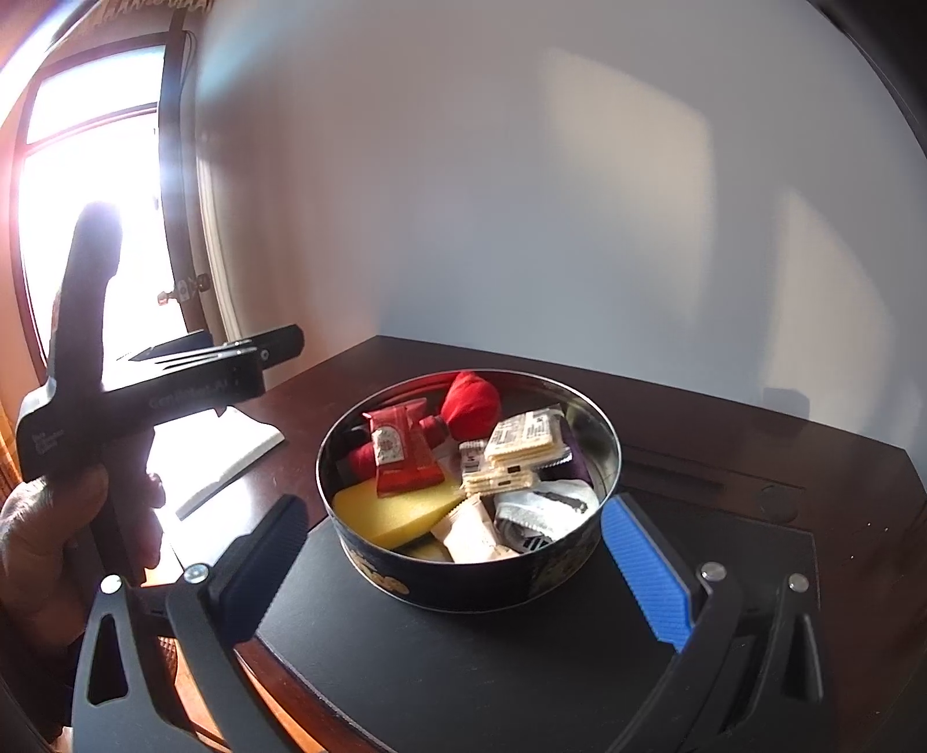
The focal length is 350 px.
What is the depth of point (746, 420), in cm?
41.1
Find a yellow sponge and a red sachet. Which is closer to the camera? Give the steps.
Yellow sponge: pixel (391, 521), depth ≈ 26.5 cm
Red sachet: pixel (407, 466), depth ≈ 29.3 cm
Depths: 26.5 < 29.3
Closer: yellow sponge
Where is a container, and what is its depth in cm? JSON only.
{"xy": [449, 587], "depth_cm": 20.1}
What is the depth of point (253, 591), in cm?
6.9
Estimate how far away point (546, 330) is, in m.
0.59
